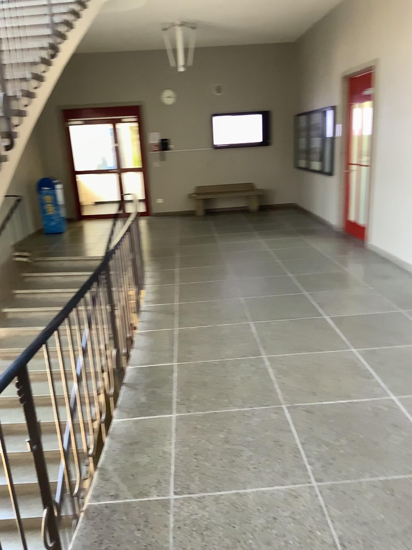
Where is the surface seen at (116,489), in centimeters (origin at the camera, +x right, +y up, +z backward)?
(-43, -107, -221)

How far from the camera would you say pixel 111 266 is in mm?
3510

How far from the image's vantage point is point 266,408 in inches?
111

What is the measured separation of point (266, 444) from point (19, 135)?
2.78 meters

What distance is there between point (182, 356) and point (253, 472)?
1.39 m

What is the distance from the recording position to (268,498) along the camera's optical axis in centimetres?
212

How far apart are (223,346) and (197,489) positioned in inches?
62.1

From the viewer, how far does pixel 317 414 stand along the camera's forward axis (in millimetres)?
2719

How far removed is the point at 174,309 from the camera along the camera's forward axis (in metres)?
4.51

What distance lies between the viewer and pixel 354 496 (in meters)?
2.10

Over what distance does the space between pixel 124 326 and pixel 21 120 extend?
69.0 inches

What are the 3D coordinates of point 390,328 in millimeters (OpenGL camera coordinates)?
(1558, -501, -3836)

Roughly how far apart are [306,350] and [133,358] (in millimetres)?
1359

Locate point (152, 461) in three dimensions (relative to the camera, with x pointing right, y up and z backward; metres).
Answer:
(-0.28, -1.02, -2.41)

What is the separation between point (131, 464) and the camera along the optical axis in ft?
7.89

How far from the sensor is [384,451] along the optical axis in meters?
2.38

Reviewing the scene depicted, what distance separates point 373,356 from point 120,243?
218 cm

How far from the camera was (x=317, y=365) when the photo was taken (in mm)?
3289
